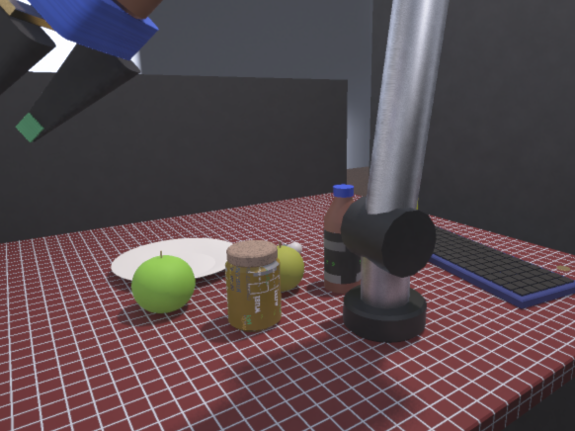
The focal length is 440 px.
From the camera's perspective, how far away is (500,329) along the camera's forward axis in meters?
0.533

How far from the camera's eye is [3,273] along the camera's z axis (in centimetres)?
77.9

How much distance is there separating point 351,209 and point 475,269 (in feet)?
0.892

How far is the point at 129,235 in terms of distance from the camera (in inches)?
37.86

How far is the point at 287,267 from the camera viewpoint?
63.5 centimetres

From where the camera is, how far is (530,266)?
681 millimetres

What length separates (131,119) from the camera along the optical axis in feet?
3.290

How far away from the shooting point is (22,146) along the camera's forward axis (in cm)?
91.5

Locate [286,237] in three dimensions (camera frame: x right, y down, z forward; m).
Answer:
(0.000, 0.046, 0.918)

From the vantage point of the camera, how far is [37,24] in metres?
0.283

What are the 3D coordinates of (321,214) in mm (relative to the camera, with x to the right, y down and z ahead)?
(88, -3, 1093)

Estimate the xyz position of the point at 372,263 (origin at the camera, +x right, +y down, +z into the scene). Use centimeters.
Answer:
(10.3, 5.7, 51.9)

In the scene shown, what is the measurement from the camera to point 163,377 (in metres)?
0.477
